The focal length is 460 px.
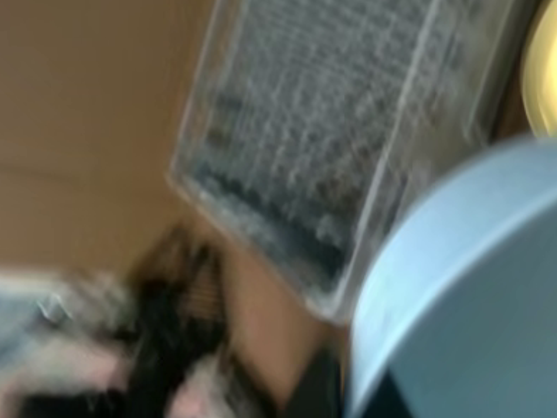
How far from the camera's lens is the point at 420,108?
12.70 inches

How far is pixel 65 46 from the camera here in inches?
30.93

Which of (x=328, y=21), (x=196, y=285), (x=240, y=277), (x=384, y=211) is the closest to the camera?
(x=384, y=211)

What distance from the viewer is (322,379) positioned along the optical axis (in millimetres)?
74

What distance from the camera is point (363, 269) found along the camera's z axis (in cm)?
33.6

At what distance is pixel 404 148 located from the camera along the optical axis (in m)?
0.324

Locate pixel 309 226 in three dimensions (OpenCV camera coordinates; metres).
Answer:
(0.038, 0.020, 0.536)

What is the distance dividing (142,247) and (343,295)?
69.1cm

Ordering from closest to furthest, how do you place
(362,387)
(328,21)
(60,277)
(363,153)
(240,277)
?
(362,387) < (363,153) < (328,21) < (240,277) < (60,277)

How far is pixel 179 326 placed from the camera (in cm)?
36.1

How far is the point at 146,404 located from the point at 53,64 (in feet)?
2.005

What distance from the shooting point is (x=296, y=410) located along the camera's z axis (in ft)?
0.212

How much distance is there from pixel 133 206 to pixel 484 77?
0.730m

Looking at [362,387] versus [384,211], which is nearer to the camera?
[362,387]

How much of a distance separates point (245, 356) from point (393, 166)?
42.1cm

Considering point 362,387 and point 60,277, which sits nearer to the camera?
point 362,387

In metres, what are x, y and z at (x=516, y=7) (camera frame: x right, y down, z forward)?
(0.184, -0.156, 0.333)

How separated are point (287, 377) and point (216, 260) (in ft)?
0.787

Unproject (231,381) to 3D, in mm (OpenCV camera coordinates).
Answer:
(-60, 231, 628)

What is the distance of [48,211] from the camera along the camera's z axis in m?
0.862

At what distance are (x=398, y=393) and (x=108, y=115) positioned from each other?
86.1 centimetres

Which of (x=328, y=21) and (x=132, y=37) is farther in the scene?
(x=132, y=37)

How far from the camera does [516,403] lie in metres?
0.128
